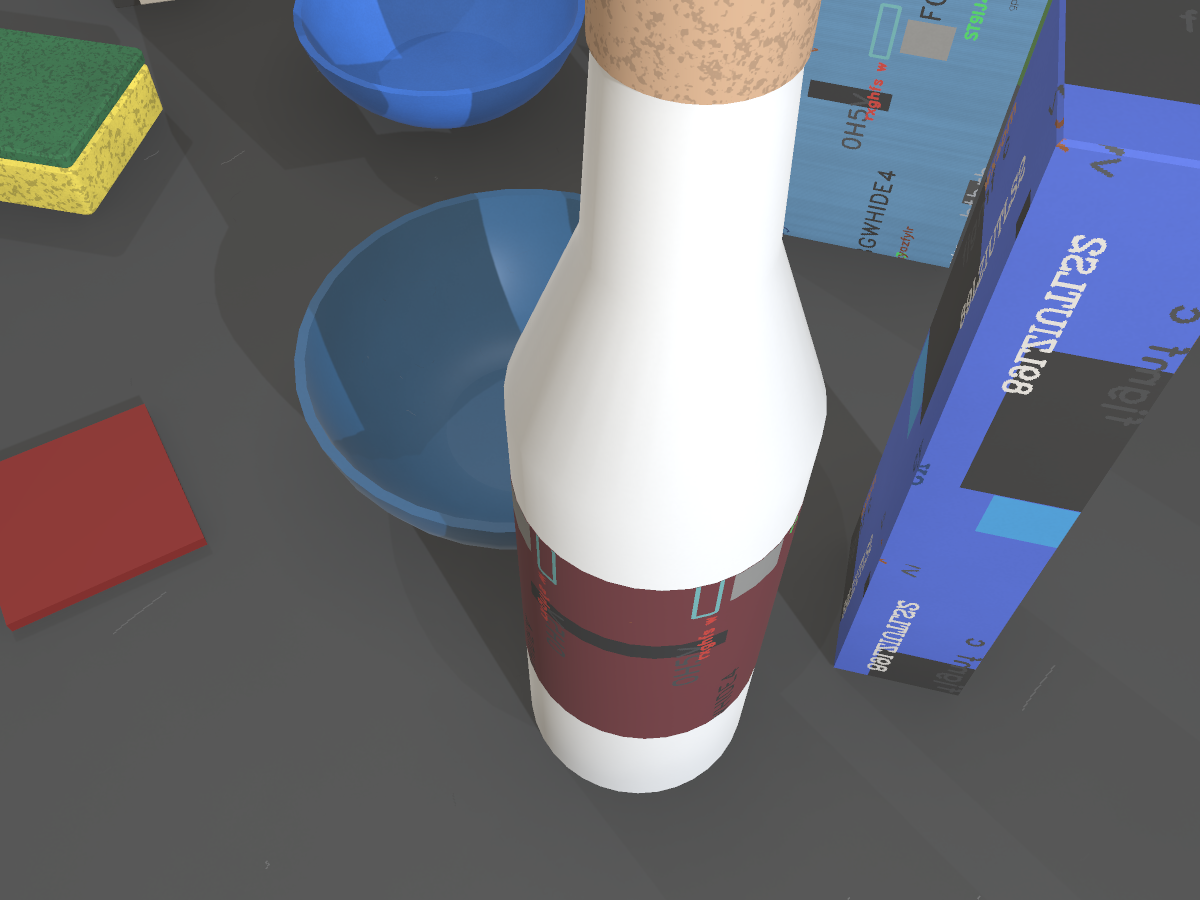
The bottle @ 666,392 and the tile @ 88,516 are 24 centimetres apart.
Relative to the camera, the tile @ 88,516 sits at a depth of 35 centimetres.
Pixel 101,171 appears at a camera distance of 43 centimetres.
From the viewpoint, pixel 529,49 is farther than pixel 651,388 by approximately 30 centimetres.
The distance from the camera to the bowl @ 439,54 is 49 centimetres.
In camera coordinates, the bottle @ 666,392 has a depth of 18 centimetres.
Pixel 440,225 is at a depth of 38 centimetres.
